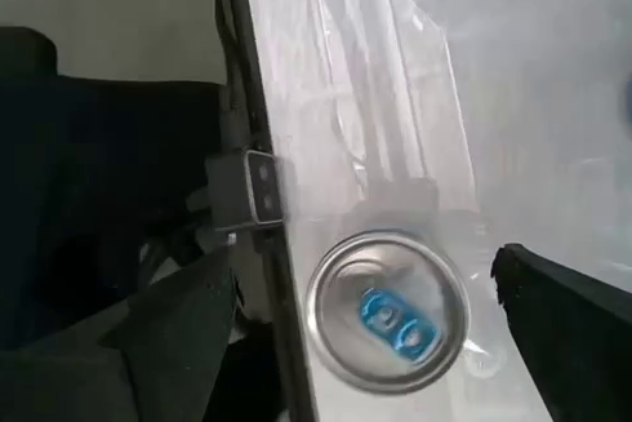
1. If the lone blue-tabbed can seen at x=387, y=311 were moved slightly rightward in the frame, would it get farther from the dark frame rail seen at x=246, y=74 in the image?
yes
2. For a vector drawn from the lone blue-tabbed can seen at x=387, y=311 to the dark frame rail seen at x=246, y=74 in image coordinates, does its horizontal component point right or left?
left
